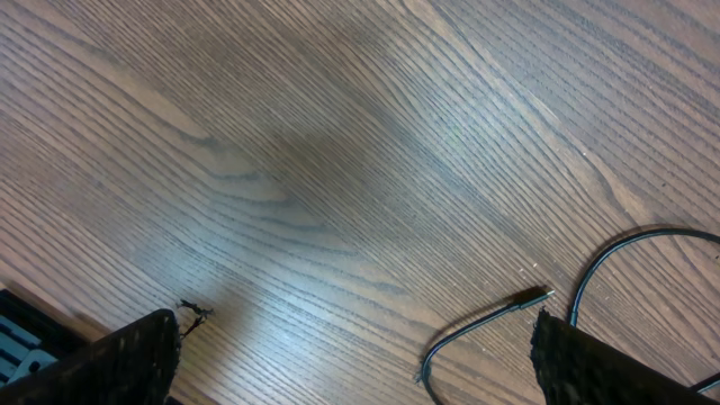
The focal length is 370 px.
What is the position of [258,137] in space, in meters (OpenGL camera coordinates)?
(-0.073, 0.046, -0.258)

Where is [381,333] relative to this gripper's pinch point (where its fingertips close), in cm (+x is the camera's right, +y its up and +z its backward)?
(1.8, -7.1, -19.7)

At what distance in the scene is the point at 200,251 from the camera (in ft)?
0.916

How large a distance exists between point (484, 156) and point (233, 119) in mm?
178

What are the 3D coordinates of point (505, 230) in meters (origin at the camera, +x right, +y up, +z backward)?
(0.107, -0.020, -0.270)

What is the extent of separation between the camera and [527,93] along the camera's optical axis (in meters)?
0.247

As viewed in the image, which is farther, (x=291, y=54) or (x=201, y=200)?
(x=201, y=200)

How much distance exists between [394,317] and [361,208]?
0.093m

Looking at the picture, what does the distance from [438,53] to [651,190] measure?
183 millimetres

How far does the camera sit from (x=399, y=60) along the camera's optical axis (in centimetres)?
24.4

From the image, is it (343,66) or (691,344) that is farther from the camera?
(691,344)

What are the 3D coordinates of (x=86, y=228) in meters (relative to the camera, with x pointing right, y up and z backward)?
(-0.210, -0.020, -0.277)

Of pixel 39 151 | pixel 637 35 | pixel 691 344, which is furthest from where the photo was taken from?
pixel 691 344

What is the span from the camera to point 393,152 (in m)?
0.258

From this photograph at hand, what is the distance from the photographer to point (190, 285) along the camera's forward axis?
28.6 cm

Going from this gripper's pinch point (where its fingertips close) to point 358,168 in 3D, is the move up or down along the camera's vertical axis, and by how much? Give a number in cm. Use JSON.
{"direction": "up", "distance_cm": 5.9}

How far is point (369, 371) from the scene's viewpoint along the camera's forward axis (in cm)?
30.1

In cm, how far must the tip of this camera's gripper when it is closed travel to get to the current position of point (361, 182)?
17.5

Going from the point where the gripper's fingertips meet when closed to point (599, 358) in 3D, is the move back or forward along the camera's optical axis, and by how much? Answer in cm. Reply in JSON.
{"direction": "back", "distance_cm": 2.4}

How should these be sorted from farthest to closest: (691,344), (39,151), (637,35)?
(691,344), (39,151), (637,35)

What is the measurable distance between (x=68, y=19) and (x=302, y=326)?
27.2cm

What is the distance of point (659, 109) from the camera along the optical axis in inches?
9.74

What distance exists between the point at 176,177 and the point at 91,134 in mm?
66

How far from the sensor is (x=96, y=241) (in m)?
0.279

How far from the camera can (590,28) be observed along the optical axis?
0.777ft

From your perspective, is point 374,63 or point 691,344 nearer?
point 374,63

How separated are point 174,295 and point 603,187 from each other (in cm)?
33.4
